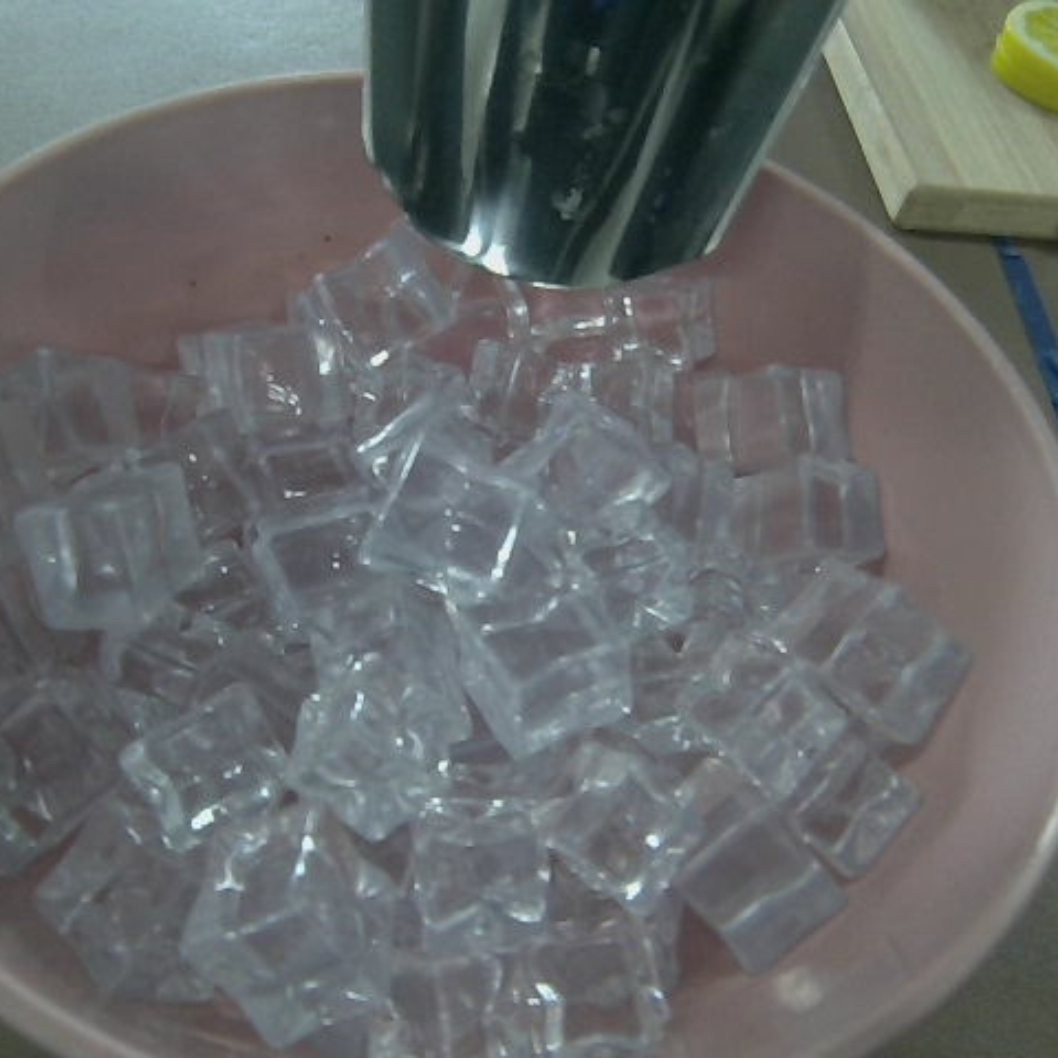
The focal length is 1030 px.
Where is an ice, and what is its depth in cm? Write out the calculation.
Position in the image: (111, 549)
Edge pixels: (32, 577), (192, 526)
Size in the image = √((192 - 32)² + (577 - 526)²) = 168 px
Actual size ≈ 2.9 cm
Distance = focal length · actual size / size in the image = 1030 · 2.9 / 168 = 17.8 cm
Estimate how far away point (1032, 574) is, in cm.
17.8
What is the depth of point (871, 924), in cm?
15.3
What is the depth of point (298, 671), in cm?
19.0
